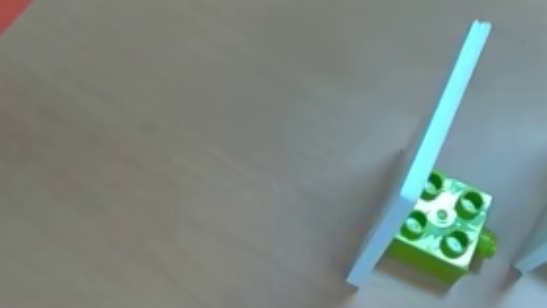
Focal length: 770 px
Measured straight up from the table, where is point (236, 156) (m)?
About 0.000m
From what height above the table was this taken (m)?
About 0.303m
